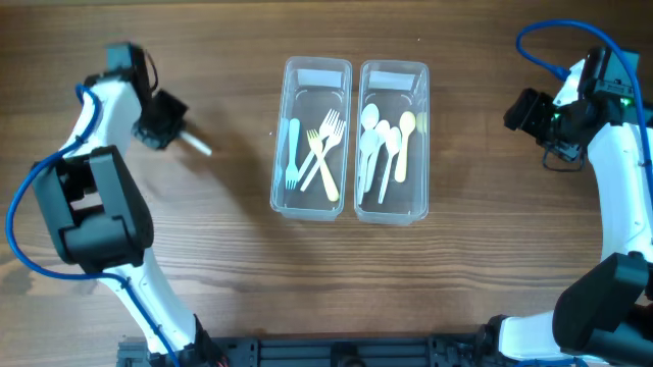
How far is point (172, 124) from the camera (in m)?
0.840
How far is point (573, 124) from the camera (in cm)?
57.9
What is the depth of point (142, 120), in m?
0.758
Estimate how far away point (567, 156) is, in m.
0.724
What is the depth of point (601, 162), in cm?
52.8
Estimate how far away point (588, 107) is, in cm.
55.2
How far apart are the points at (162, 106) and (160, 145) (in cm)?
7.5
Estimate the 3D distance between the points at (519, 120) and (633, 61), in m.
0.181
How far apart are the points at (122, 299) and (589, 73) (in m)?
0.673
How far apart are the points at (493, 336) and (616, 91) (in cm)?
38.5
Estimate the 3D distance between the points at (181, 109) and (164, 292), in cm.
35.7
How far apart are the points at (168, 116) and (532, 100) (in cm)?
60.9
